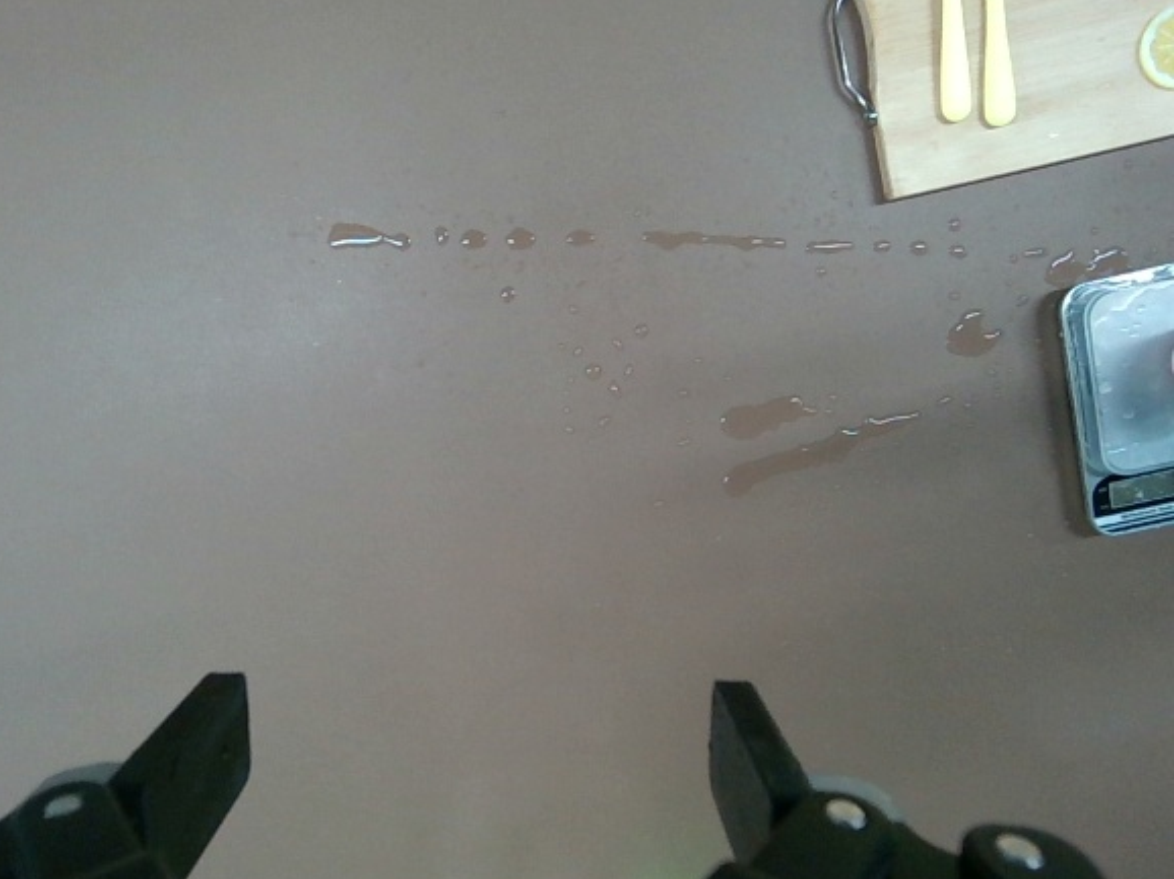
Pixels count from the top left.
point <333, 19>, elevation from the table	0 millimeters
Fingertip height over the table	478 millimeters
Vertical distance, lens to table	632 millimeters
